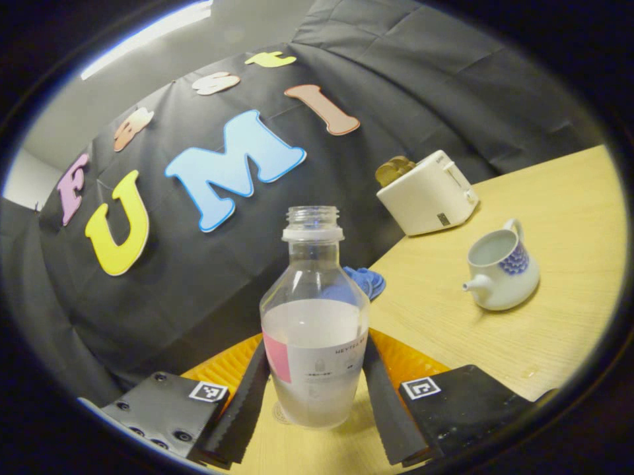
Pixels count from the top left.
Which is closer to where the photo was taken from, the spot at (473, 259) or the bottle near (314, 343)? Looks like the bottle near (314, 343).
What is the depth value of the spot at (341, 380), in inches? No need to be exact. Estimated at 4 in.
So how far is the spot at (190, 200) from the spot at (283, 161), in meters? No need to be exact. My estimate is 0.30 m.
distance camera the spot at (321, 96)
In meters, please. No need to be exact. The camera is 0.62 m from the spot at (321, 96).
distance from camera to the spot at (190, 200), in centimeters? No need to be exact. Somewhere near 53 cm.
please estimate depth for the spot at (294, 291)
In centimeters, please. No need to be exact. I'd say 10 cm.
